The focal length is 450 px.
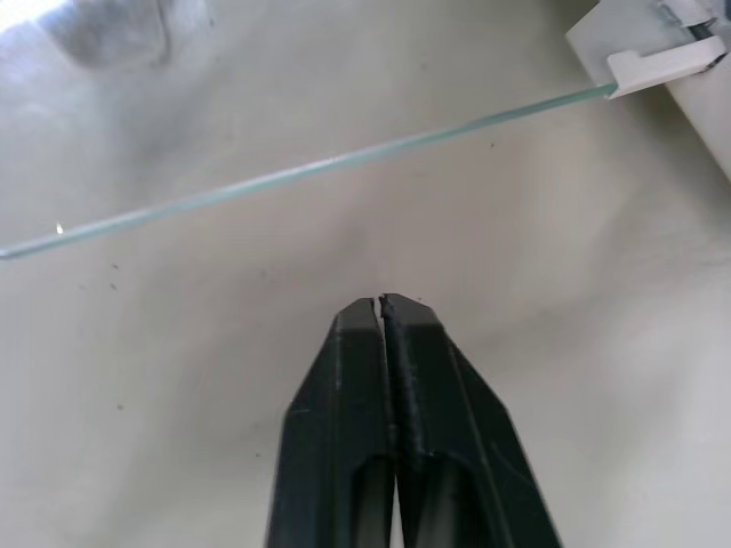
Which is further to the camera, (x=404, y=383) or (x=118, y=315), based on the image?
(x=118, y=315)

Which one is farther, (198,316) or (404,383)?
(198,316)

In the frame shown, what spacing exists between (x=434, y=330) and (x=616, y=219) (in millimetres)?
72

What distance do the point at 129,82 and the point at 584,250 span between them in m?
0.12

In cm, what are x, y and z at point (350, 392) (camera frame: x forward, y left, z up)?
(6.6, 0.1, -1.7)

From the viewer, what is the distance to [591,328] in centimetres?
10.9

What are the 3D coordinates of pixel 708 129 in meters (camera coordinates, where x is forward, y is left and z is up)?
(0.101, -0.079, 0.033)

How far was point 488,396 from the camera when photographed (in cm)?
6.6

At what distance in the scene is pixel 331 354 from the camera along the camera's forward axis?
73 millimetres

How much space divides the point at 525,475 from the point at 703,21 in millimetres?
104

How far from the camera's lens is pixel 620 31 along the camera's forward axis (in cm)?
10.5

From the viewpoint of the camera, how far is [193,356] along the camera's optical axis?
0.10 m

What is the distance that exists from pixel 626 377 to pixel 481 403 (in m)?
0.06

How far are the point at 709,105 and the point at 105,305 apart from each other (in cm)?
14.4

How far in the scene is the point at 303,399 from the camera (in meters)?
0.07

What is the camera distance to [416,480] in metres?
0.06

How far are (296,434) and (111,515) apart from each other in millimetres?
59

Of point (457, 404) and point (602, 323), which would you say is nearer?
point (457, 404)

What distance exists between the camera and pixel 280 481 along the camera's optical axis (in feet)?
0.19

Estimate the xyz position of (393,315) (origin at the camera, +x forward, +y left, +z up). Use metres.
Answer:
(0.080, -0.006, -0.007)

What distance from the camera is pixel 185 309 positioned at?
103 mm
